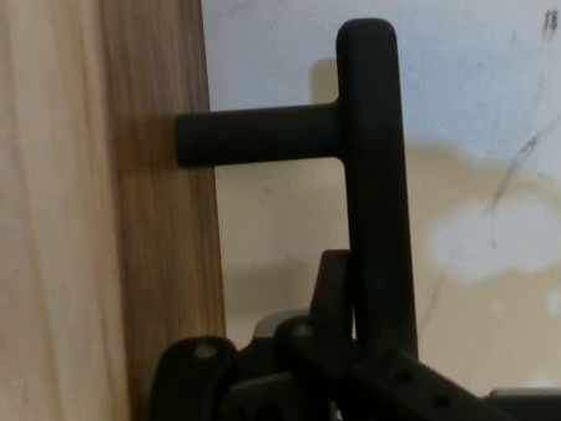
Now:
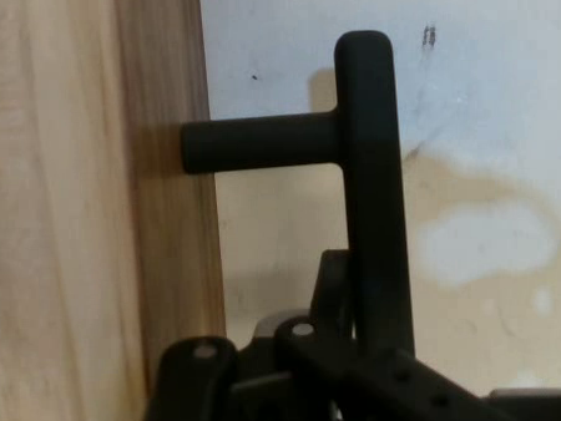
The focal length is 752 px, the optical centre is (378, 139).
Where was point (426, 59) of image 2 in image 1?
[547, 44]
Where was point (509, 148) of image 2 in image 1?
out of view
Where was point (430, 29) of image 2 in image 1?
[552, 13]
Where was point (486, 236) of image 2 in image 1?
out of view
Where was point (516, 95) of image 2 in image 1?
out of view
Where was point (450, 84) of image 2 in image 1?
out of view
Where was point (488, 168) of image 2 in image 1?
out of view
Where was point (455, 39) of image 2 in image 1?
out of view
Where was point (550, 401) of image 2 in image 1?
on the gripper
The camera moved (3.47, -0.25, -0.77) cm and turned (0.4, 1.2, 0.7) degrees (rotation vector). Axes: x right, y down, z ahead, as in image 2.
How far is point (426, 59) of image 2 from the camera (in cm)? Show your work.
Match in image 1: (547, 44)
Lens distortion: small
Without the rotation = (547, 44) rotated by (-0.4, -1.2, -0.7) degrees = (529, 48)
Disparity in x = 529 - 426 = 103 px
Pixels from centre = 529 - 378 = 151 px
Depth = (focal length * move right - pixels from centre * move ahead) / disparity = (752 * 3.47 - 151 * (-0.77)) / 103 = (2609.44 - (-116.27)) / 103 = 2725.71 / 103 = 26.5 cm
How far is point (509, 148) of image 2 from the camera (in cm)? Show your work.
Match in image 1: out of view, so can't triangulate
Estimated depth: about 26.8 cm
